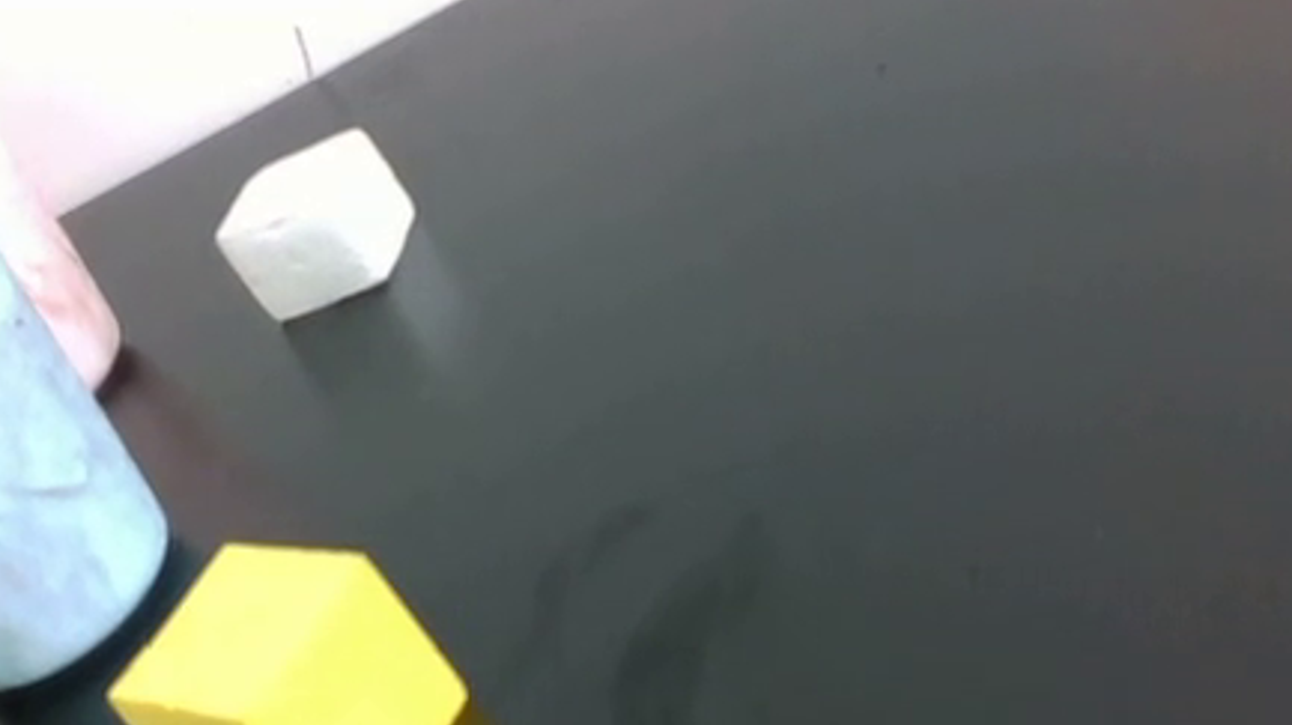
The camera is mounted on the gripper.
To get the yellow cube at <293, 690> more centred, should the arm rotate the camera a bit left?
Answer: yes
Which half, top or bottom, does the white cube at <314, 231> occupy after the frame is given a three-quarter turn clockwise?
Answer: bottom
